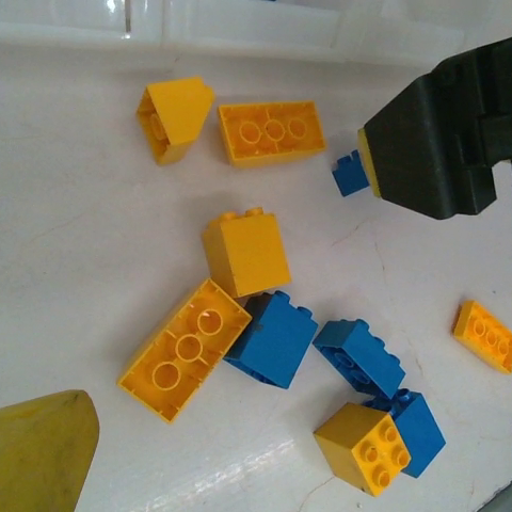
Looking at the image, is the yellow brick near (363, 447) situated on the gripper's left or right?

right

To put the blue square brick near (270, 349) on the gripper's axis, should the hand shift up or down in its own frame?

down

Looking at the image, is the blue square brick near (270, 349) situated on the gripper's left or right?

left

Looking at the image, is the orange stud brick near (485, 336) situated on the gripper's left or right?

right

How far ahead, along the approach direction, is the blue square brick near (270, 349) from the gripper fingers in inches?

4.0 in

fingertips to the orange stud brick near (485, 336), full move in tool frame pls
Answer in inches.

5.6 in to the right; 4.9 in down; 7.7 in forward

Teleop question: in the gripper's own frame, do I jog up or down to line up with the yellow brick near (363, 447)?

down

